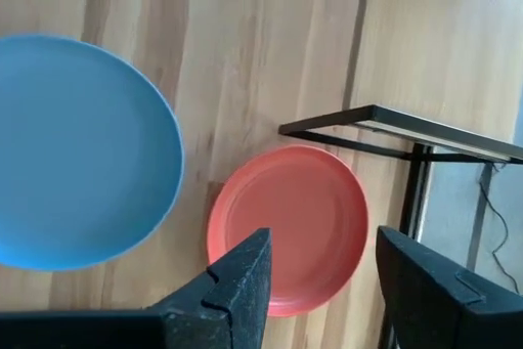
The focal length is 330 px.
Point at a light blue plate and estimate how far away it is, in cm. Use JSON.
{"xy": [72, 146], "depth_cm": 30.7}
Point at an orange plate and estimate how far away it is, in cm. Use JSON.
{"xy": [293, 193], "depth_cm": 39.7}
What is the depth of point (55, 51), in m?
0.28
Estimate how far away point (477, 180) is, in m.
1.77
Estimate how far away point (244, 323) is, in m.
0.07
